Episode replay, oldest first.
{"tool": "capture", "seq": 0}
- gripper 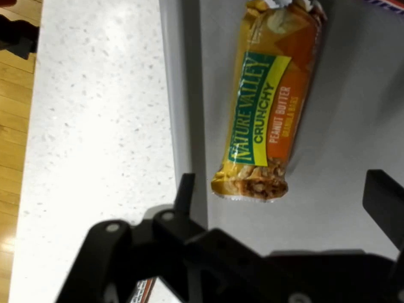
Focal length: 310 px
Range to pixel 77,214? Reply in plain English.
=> The depth is 9.9 inches.
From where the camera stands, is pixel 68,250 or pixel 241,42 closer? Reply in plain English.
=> It's pixel 241,42.
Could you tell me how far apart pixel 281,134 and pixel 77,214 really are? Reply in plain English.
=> Roughly 6.7 inches in a straight line.
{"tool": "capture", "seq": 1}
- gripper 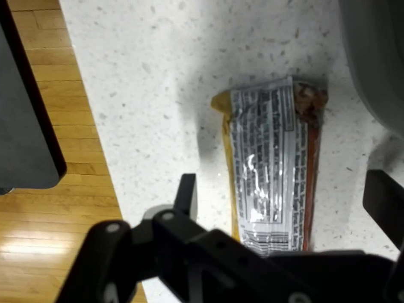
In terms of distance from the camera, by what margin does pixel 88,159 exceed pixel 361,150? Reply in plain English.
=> 47.1 inches.
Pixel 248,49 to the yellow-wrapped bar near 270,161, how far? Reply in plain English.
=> 2.0 inches or so.
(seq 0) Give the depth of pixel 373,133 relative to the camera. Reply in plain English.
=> Looks like 8.1 inches.
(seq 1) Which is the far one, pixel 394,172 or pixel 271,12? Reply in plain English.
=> Pixel 394,172 is deeper.
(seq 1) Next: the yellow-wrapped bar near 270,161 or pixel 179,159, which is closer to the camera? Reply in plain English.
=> Pretty sure it's the yellow-wrapped bar near 270,161.
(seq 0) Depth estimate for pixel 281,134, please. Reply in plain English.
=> The depth is 7.1 inches.
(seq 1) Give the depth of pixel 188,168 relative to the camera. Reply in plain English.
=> Maybe 7.0 inches.
